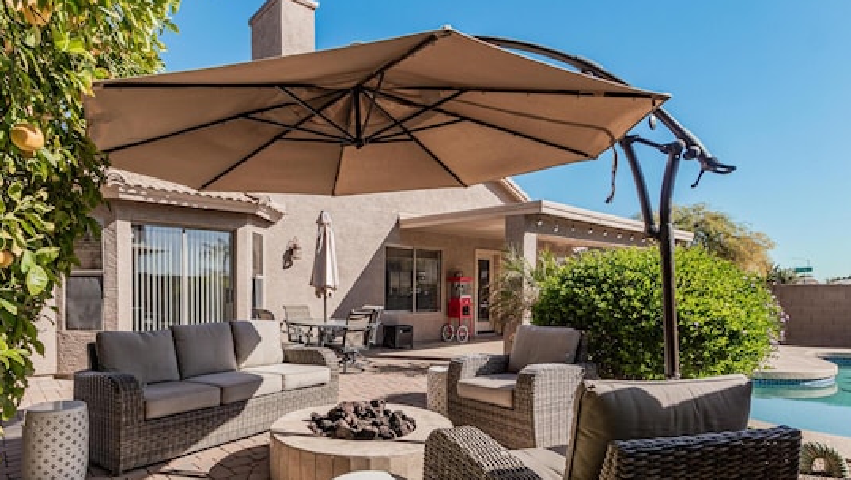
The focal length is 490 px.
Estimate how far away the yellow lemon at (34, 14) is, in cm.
127.5
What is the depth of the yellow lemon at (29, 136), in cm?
143.8
